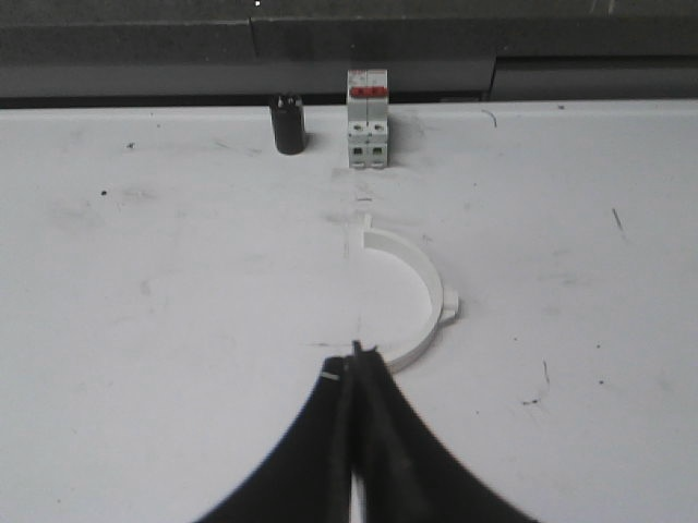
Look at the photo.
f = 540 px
Query: From the camera, how far is point [149, 394]?
Options: 172 millimetres | 362 millimetres
Result: 362 millimetres
Query: Please compute the straight-line distance between point [146, 162] and point [259, 314].
Options: 206 millimetres | 403 millimetres | 54 millimetres | 106 millimetres
Result: 206 millimetres
Query: How far into the scene is point [146, 162], counting from the camera?
Options: 504 millimetres | 232 millimetres | 2372 millimetres | 1094 millimetres
Result: 504 millimetres
Query: Depth to point [111, 221], please.
Options: 459 millimetres | 216 millimetres | 102 millimetres | 48 millimetres
Result: 459 millimetres
Query: When you look at this photo, can you tell me which of the two, point [599, 112] or point [47, 248], is positioned farther away from the camera that took it?
Options: point [47, 248] | point [599, 112]
Result: point [599, 112]
Query: Does the gap between the lens and point [259, 314] exceed 280 millimetres?
Options: Yes | No
Result: Yes
